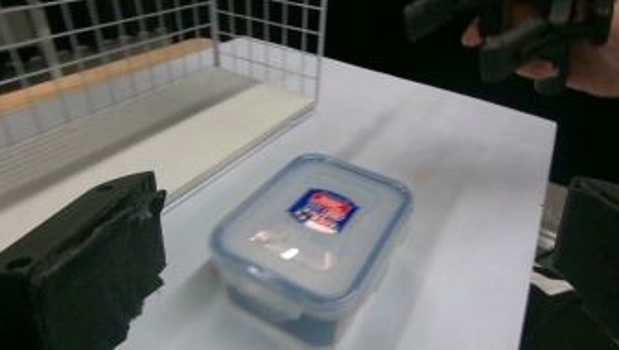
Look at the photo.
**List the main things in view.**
Lidded plastic container, wire rack, white table, black grippers, part of a hand

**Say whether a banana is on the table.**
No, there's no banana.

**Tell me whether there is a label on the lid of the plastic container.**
Yes, there is a blue and red label on the lid.

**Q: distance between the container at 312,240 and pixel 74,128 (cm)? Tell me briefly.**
28.4 centimeters or so.

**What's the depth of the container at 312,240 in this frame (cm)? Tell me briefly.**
Roughly 22.7 centimeters from the viewpoint.

